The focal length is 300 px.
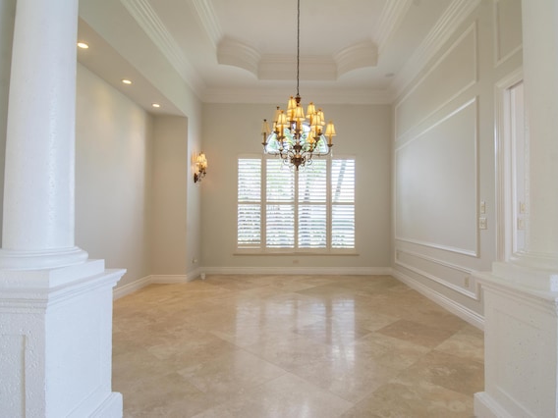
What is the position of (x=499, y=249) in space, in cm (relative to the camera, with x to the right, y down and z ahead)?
(214, 40, 285)

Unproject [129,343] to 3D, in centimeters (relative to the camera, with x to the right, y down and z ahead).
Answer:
(-135, 122, 282)

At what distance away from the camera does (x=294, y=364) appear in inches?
93.4

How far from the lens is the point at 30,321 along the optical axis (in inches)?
51.6

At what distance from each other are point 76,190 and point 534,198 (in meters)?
4.17

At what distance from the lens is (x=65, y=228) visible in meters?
1.57

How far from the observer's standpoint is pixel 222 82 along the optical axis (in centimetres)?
579

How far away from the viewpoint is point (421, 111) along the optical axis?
456 centimetres

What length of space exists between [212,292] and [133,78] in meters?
3.13

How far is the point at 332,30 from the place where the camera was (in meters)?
4.59

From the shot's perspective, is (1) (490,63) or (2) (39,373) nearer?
(2) (39,373)

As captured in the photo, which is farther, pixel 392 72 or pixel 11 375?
pixel 392 72

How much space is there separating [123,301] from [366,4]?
515 cm

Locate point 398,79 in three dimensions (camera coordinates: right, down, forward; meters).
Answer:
(2.15, -2.31, 5.35)

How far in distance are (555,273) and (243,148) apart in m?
5.42

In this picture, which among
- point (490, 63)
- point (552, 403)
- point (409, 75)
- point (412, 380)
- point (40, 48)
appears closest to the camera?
point (552, 403)

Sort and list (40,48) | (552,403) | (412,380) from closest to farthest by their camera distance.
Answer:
1. (552,403)
2. (40,48)
3. (412,380)

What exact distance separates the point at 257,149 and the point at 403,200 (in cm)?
296

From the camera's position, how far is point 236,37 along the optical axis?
4861 millimetres

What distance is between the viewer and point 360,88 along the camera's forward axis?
5.89 meters

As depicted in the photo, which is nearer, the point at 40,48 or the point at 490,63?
the point at 40,48

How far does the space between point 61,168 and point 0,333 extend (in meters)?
0.76

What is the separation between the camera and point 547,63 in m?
1.42
